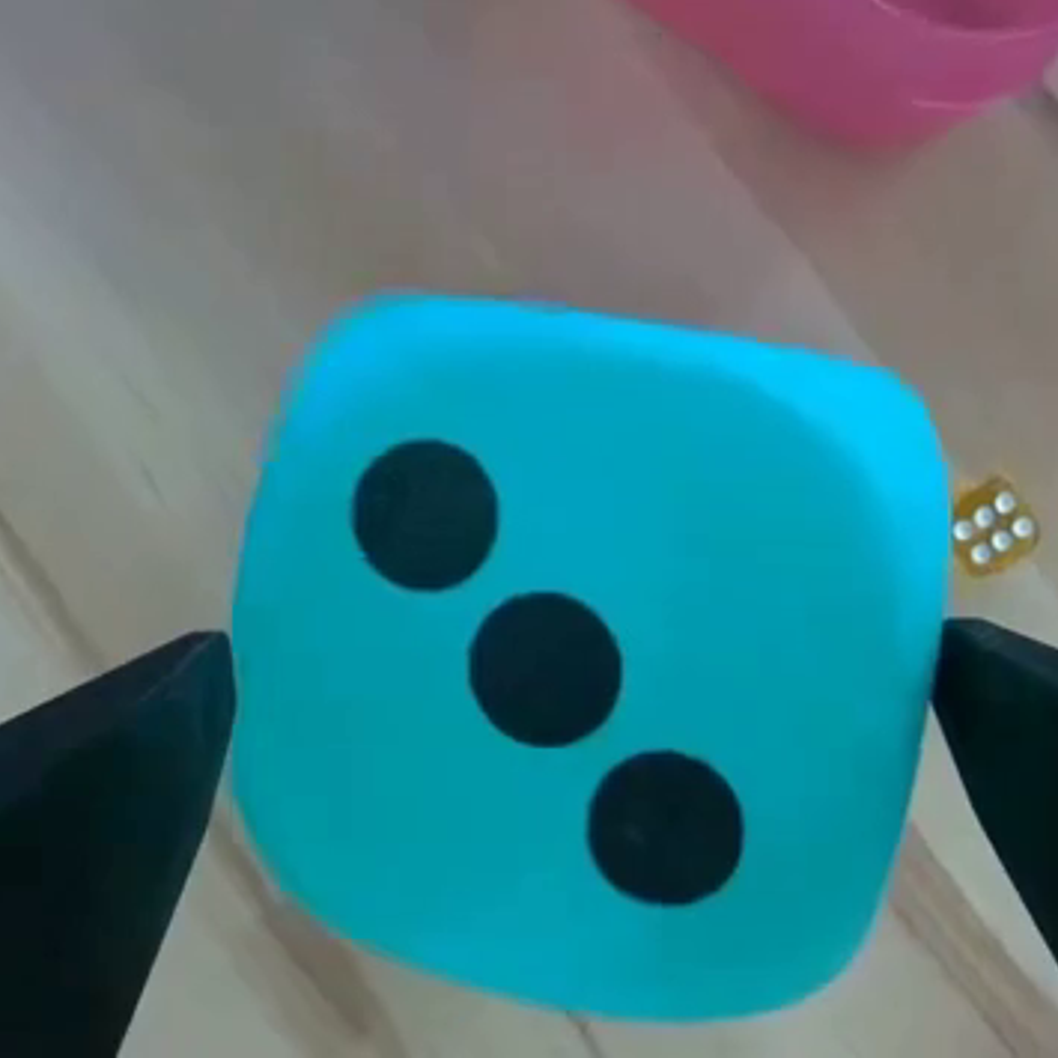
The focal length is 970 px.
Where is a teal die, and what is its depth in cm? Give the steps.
Location: (594, 555)
Opposite edges: (237, 604), (922, 718)
Apparent size = sqrt((922 - 237)^2 + (718 - 604)^2) = 694 px
Real size ≈ 7.6 cm
Distance = focal length * real size / apparent size = 970 * 7.6 / 694 = 10.6 cm
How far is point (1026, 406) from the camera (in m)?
0.17
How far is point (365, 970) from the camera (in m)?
0.20
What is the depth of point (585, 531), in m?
0.10
